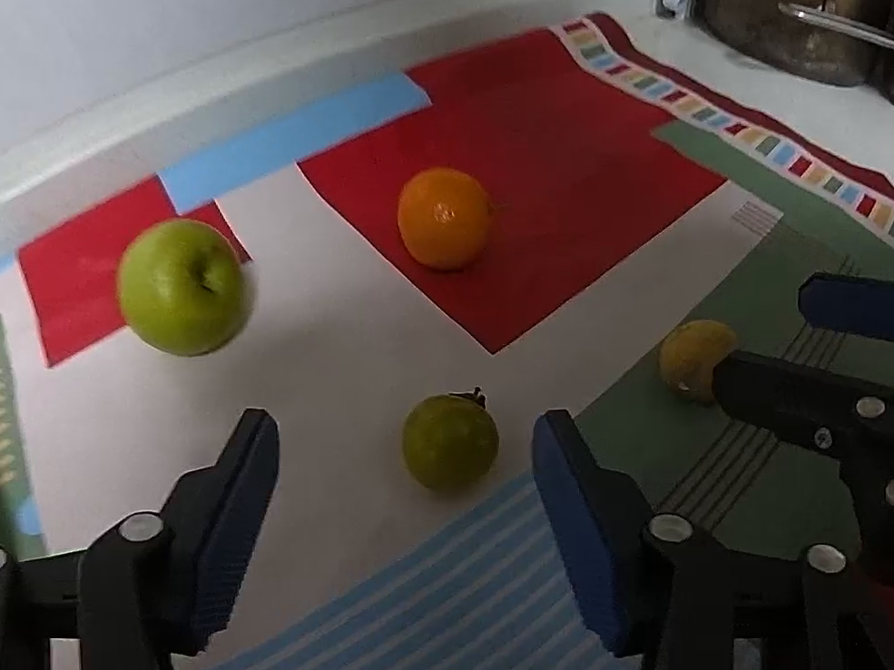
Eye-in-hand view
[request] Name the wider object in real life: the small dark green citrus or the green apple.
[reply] the green apple
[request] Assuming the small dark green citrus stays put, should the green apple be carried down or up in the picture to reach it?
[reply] down
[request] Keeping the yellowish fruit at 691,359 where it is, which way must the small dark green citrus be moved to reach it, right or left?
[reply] right
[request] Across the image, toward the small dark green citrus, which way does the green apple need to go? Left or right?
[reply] right
